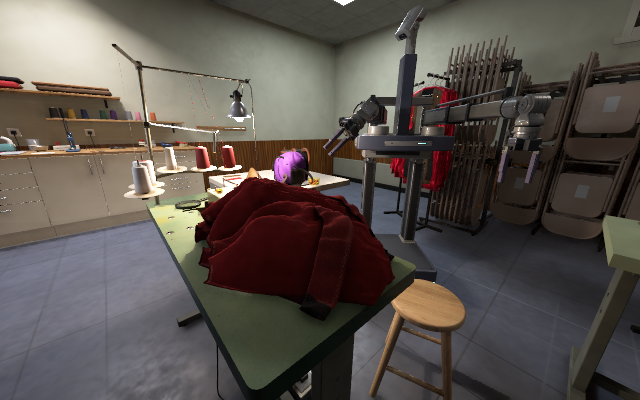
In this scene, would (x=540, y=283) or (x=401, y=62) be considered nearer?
(x=401, y=62)

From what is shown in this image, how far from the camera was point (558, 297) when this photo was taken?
5.382 ft

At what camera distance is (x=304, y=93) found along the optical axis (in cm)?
473.1

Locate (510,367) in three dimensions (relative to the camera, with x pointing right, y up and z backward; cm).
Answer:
(94.9, -83.4, -114.9)

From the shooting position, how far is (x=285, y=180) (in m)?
1.606

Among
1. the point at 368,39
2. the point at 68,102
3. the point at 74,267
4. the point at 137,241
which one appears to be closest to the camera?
the point at 74,267

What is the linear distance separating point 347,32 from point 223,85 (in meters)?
2.548

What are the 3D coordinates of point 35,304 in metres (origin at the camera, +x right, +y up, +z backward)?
(-1.885, -0.692, -1.528)

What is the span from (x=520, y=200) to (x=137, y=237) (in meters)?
4.340

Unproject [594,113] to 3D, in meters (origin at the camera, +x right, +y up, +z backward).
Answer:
(2.576, 0.812, -2.165)

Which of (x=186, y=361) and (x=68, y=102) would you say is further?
(x=68, y=102)

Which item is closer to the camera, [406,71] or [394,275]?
[394,275]

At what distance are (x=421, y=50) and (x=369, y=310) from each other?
445.2 centimetres

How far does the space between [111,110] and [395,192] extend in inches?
172.67

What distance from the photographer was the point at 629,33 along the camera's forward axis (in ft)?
7.493

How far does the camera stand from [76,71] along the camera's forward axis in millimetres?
2642

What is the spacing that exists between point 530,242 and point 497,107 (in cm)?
239.8

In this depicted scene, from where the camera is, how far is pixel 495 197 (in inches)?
116.57

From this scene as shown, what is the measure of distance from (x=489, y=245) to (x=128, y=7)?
497.0cm

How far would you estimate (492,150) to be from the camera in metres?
2.676

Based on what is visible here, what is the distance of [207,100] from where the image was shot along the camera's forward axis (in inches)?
141.32

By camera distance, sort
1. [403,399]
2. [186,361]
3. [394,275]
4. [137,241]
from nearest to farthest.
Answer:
[394,275] < [403,399] < [186,361] < [137,241]

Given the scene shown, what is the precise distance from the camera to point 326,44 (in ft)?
15.828
